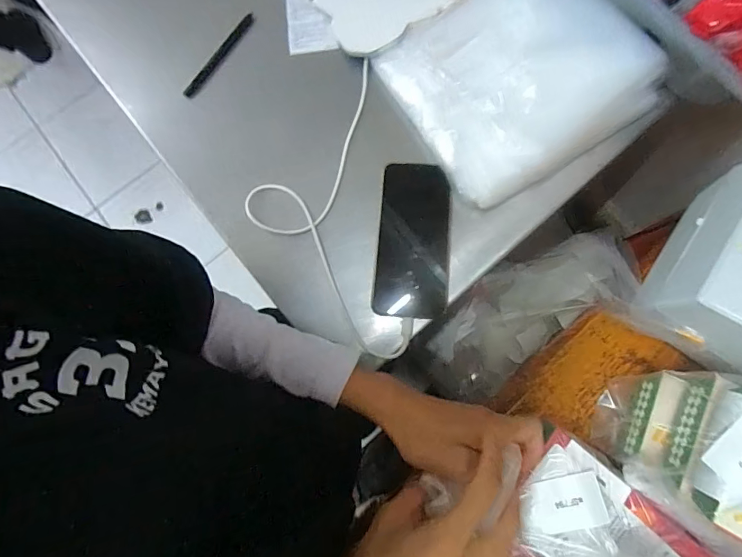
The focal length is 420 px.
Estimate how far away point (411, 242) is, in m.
0.464
